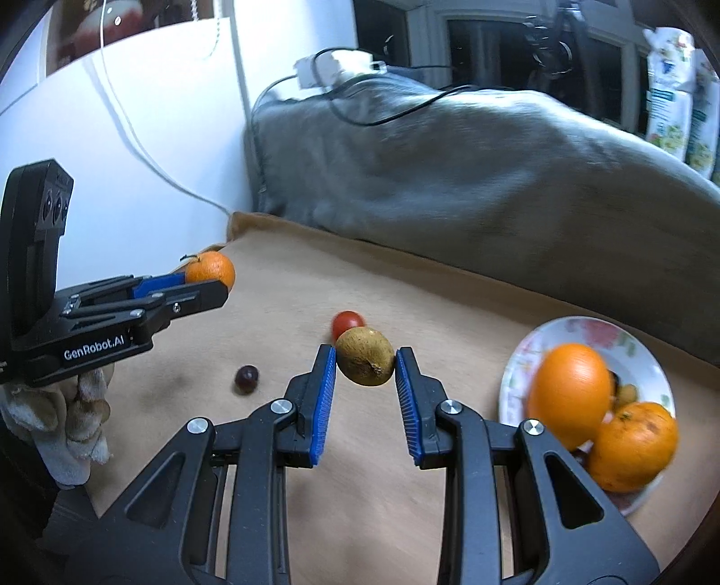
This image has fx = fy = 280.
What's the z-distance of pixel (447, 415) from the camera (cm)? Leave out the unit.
7.4
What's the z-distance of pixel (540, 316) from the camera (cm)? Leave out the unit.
22.6
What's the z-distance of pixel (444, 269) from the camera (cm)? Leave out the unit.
28.3
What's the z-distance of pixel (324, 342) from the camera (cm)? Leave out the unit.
25.0
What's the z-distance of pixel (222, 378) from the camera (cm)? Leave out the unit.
22.5
